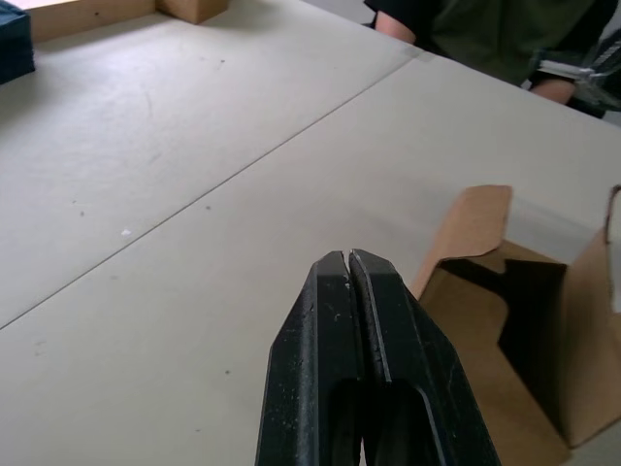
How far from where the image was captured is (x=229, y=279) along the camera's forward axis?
0.223 metres

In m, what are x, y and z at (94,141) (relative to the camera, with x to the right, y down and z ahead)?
(-0.162, -0.067, 0.285)

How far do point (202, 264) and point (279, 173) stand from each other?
0.107 metres

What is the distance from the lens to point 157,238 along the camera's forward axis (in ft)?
0.770

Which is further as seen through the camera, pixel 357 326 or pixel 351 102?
pixel 351 102

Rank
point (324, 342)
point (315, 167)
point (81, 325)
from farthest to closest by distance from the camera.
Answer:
point (315, 167) > point (81, 325) > point (324, 342)

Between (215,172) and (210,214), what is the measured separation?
0.045 meters

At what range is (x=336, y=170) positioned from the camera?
0.318m

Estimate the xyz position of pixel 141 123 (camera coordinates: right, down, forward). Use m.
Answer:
(-0.138, -0.087, 0.310)

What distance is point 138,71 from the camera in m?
0.364

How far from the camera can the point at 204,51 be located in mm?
416

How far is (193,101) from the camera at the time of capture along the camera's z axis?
0.347 meters

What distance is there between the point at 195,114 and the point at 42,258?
0.587ft

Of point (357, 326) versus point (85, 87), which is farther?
point (85, 87)

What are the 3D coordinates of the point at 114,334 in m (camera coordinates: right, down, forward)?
(-0.096, 0.051, 0.186)

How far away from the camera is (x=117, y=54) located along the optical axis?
0.376m

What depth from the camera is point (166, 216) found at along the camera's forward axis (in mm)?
249

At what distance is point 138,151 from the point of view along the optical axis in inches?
11.25

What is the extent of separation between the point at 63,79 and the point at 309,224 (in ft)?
0.848

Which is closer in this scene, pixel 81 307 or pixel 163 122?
pixel 81 307

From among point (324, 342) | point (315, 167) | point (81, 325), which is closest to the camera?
point (324, 342)

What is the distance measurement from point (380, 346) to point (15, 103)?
0.358m

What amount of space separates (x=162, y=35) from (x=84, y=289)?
0.334 m
